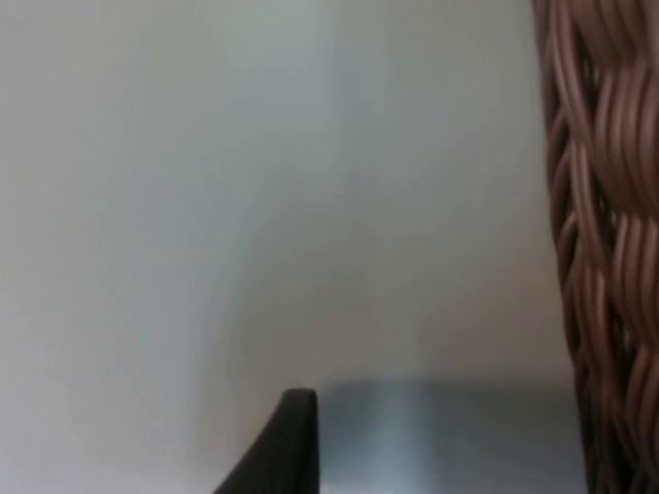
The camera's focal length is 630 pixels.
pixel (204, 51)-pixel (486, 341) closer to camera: pixel (204, 51)
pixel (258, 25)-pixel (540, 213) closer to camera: pixel (258, 25)
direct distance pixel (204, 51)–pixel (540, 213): 3 inches
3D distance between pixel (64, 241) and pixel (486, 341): 3 inches
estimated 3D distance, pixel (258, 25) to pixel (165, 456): 3 inches
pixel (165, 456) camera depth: 5 inches
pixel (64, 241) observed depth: 4 inches
